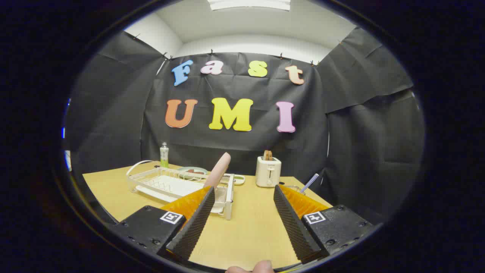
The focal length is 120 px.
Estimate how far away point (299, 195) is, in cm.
10.8
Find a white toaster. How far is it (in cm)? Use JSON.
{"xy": [268, 167], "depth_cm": 61.4}
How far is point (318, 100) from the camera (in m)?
0.98
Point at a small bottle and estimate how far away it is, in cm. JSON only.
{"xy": [164, 149], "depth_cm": 64.6}
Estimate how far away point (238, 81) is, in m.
1.00
